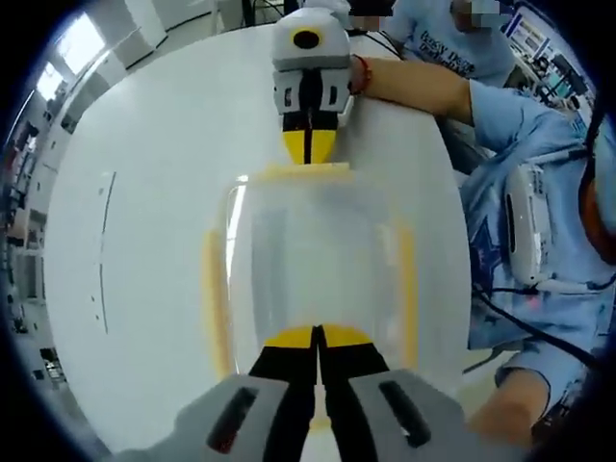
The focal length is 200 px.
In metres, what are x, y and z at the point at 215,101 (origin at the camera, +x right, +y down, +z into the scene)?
(-0.154, -0.201, 0.244)

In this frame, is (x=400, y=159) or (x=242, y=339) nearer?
(x=242, y=339)

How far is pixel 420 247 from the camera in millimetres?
202

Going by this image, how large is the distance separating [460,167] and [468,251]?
1.533 ft

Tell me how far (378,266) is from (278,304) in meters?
0.108

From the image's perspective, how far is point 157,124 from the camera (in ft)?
0.786

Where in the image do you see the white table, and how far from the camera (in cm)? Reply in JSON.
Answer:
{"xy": [144, 240], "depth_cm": 20.0}

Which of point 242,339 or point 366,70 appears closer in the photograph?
point 242,339

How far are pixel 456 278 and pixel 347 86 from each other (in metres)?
0.242

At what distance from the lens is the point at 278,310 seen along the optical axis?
7.40 inches

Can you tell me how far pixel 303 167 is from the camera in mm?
160

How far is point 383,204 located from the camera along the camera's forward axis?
211 mm

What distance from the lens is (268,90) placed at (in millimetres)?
246

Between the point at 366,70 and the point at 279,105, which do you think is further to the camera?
the point at 366,70

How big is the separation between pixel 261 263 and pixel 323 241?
6.7cm

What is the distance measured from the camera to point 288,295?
7.53 inches

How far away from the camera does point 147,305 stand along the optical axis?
7.21 inches

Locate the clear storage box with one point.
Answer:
[313, 256]

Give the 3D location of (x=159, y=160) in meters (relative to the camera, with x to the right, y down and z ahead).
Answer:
(-0.228, -0.103, 0.224)
